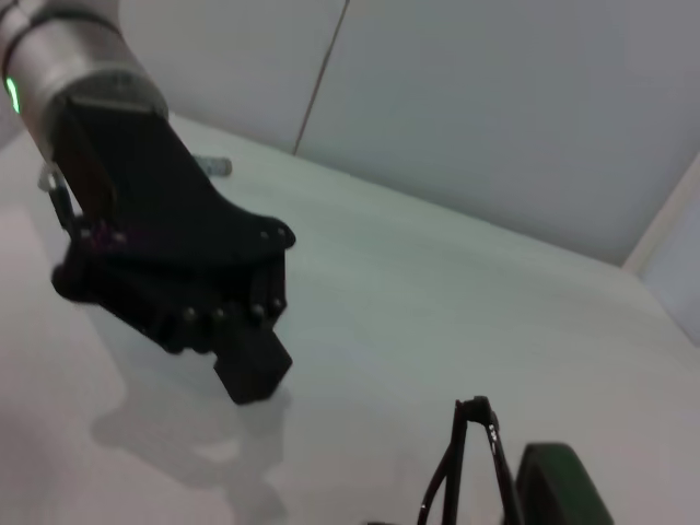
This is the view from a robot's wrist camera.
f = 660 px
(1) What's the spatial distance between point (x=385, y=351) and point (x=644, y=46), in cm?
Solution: 39.1 centimetres.
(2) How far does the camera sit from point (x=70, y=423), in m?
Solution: 0.300 metres.
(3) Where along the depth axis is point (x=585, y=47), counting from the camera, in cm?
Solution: 61.0 centimetres.
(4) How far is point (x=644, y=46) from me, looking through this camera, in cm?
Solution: 61.1 centimetres.
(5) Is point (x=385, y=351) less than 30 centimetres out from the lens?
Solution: No.
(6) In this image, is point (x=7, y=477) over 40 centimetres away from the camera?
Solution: No.
